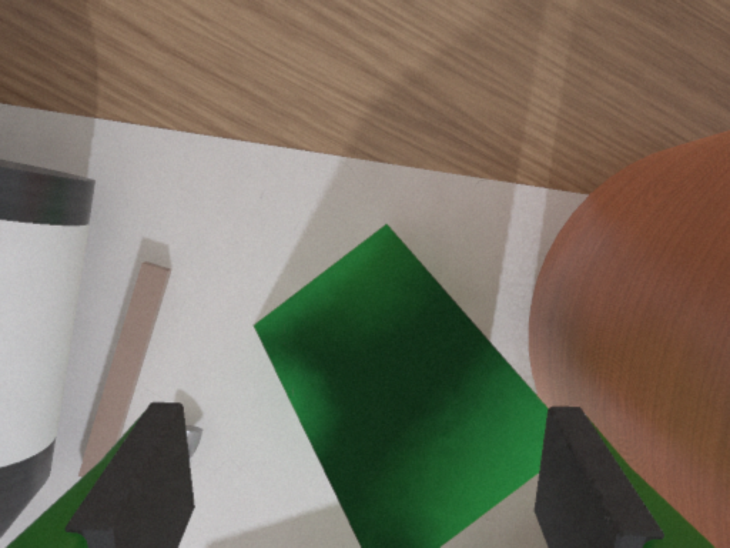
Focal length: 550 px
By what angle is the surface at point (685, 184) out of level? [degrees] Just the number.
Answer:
86
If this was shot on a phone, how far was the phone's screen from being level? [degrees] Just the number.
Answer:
9
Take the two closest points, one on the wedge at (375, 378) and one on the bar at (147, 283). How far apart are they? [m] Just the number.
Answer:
0.04
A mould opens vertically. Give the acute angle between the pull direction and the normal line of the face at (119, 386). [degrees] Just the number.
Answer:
0
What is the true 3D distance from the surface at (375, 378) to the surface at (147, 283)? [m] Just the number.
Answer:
0.09
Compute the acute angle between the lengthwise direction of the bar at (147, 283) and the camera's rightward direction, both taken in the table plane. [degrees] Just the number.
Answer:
71
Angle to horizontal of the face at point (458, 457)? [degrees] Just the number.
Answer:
49
